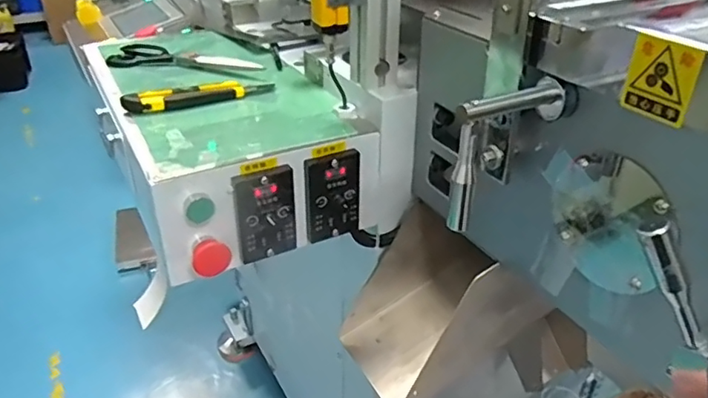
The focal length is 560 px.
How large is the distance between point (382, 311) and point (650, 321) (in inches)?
13.59

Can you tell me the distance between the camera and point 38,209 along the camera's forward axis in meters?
2.310

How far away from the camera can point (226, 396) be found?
58.75 inches

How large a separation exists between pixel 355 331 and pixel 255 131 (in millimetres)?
282

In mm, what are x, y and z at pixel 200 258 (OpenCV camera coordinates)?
(-153, 59, 561)

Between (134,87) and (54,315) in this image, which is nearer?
(134,87)

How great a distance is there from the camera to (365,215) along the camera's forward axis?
2.283 feet

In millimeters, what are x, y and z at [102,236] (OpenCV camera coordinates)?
(-939, 140, 2107)

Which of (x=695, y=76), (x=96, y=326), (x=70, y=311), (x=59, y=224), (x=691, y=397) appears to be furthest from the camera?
(x=59, y=224)

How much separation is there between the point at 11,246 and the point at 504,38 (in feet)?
7.291

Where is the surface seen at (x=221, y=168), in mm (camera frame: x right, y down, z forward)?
(-130, -30, 553)

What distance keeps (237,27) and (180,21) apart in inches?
7.60

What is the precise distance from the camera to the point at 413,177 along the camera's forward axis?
66.9 centimetres

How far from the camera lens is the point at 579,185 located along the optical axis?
1.491 ft

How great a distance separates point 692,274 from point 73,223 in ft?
7.327

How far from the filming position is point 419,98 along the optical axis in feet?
2.041

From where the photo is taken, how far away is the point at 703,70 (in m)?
0.335

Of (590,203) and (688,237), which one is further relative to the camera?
(590,203)

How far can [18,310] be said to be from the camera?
6.108 feet

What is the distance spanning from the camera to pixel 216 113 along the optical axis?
0.661 meters

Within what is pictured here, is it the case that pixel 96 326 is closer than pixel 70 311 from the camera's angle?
Yes

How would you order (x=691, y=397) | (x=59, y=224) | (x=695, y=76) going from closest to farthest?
1. (x=695, y=76)
2. (x=691, y=397)
3. (x=59, y=224)

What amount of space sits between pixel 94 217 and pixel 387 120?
1912 mm
